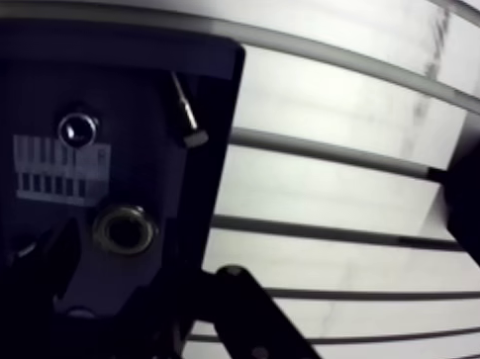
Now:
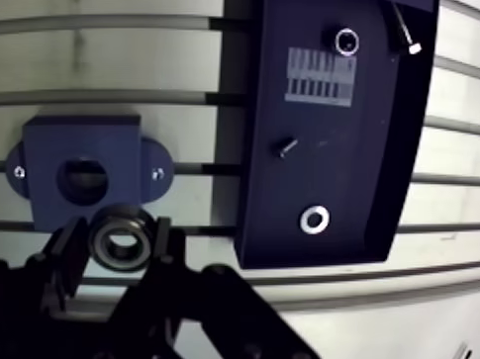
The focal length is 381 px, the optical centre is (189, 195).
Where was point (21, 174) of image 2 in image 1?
out of view
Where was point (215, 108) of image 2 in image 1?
out of view
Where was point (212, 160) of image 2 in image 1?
out of view
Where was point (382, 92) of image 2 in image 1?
[158, 192]
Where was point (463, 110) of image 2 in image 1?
[326, 211]
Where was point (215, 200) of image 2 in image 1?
out of view
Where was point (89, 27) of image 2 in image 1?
out of view
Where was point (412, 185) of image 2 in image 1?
hidden
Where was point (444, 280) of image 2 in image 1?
out of view
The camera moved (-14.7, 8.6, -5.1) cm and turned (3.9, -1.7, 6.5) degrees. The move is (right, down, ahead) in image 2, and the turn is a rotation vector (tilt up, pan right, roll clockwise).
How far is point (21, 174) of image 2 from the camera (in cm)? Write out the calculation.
In image 1: out of view, so can't triangulate
Depth by eye ≈ 24.5 cm
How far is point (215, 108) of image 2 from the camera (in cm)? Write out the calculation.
In image 1: out of view, so can't triangulate
Depth by eye ≈ 24.6 cm
